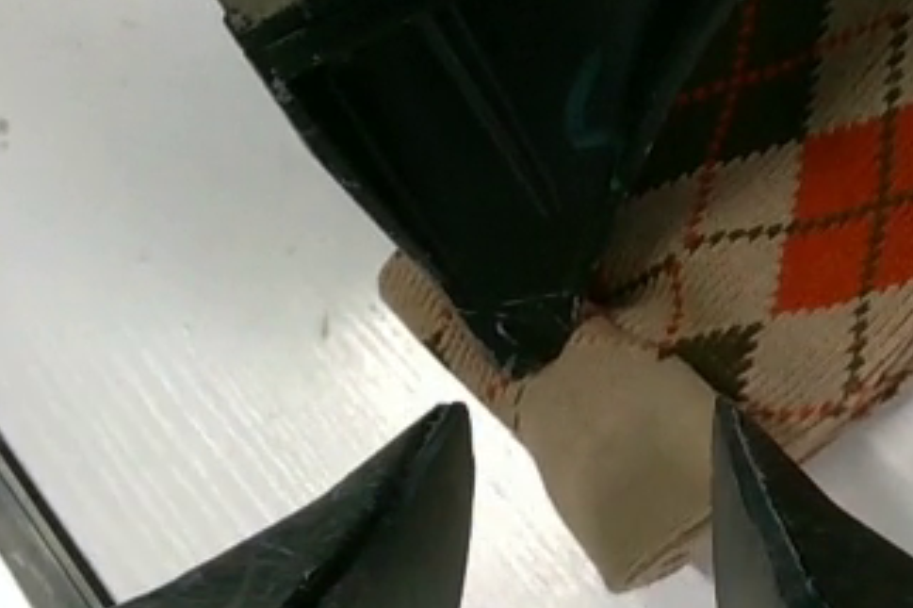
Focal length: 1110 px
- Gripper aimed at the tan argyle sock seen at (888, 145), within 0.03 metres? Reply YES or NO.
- NO
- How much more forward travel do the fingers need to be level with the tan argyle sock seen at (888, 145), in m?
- For the fingertips to be even with the tan argyle sock seen at (888, 145), the arm must advance 0.069 metres.
